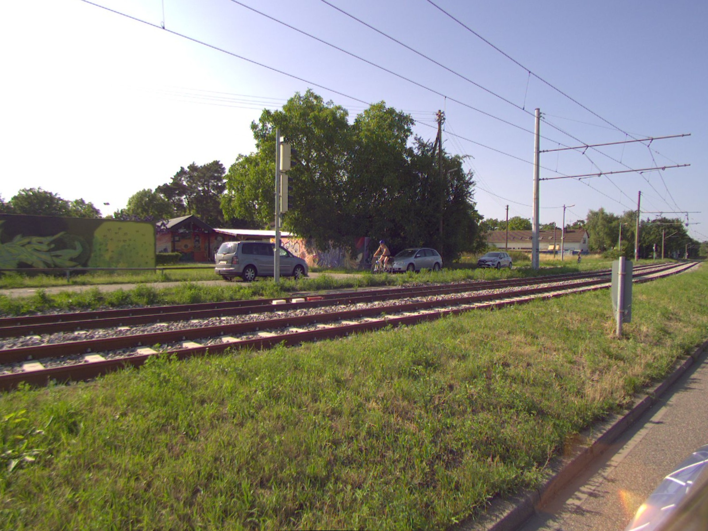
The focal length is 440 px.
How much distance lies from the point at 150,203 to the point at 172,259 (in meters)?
27.2

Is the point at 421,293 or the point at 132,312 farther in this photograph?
the point at 421,293

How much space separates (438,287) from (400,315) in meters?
8.12

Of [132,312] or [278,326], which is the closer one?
[278,326]

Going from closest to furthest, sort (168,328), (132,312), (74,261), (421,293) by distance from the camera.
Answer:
(168,328)
(132,312)
(421,293)
(74,261)

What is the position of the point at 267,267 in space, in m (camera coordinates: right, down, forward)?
(-3.67, 0.09, 18.26)

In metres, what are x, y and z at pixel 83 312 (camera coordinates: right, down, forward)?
(-5.26, 0.88, 8.25)

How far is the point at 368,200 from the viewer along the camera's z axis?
31.5 meters

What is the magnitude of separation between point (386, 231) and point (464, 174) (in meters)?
7.36

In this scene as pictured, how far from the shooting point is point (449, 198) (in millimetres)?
35367

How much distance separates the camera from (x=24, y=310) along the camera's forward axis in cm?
819

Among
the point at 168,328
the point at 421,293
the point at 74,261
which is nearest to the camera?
the point at 168,328

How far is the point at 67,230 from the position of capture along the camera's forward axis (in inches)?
852

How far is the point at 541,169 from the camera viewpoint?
28.3 meters

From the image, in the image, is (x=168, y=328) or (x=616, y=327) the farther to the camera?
(x=616, y=327)

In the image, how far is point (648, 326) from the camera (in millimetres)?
8206

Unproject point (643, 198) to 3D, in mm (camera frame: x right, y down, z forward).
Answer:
(42970, -9703, 68056)

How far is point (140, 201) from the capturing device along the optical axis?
6064 centimetres

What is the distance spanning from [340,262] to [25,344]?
29.2m

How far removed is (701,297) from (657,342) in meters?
9.93

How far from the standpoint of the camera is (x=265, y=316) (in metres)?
8.70

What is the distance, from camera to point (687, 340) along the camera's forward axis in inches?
304

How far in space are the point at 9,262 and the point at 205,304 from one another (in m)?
16.5
